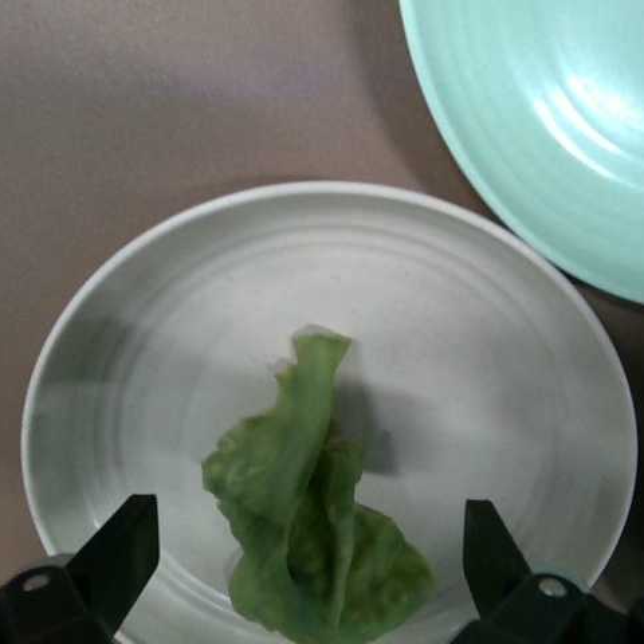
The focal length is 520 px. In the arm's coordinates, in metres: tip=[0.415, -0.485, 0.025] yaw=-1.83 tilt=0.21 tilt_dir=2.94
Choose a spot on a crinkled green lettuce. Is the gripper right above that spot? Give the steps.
Crinkled green lettuce: at (328, 573)
Going straight down, the gripper lands at: (312, 524)
Offset right in the picture ≈ 0.005 m
Offset up in the picture ≈ -0.014 m
Picture right, in the arm's axes = (cos(yaw), sin(yaw)) = (cos(-1.83), sin(-1.83)) = (-0.256, -0.967)
Picture up, in the arm's axes = (-sin(yaw), cos(yaw)) = (0.967, -0.256)
Move = offset right * picture right + offset up * picture up = 0.005 * (-0.256, -0.967) + (-0.014) * (0.967, -0.256) = (-0.015, -0.001) m
Goal = tip + move = (0.415, -0.485) + (-0.015, -0.001) = (0.400, -0.486) m
Distance to move = sqrt((-0.015)^2 + (-0.001)^2) = 0.015 m
Lined up (within 0.02 m)? 0.015 < 0.02, so yes
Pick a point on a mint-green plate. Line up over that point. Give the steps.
Mint-green plate: at (604, 121)
Going straight down, the gripper lands at: (312, 524)
Offset right in the picture ≈ 0.087 m
Offset up in the picture ≈ 0.119 m
Picture right, in the arm's axes = (cos(yaw), sin(yaw)) = (cos(-1.83), sin(-1.83)) = (-0.256, -0.967)
Picture up, in the arm's axes = (-sin(yaw), cos(yaw)) = (0.967, -0.256)
Move = offset right * picture right + offset up * picture up = 0.087 * (-0.256, -0.967) + 0.119 * (0.967, -0.256) = (0.093, -0.115) m
Goal = tip + move = (0.415, -0.485) + (0.093, -0.115) = (0.508, -0.600) m
Distance to move = sqrt(0.093^2 + (-0.115)^2) = 0.148 m
Lined up before moving (within 0.02 m)? 0.148 >= 0.02, so no
